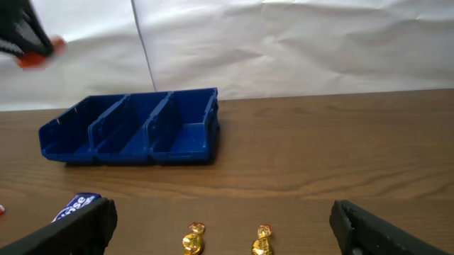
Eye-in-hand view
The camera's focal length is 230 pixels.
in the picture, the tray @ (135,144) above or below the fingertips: above
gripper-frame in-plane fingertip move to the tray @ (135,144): 186 millimetres to the left and 173 millimetres down
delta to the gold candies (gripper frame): 39 millimetres to the left, 160 millimetres down and 100 millimetres forward
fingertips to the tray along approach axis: 318 millimetres
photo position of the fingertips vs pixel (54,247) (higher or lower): higher
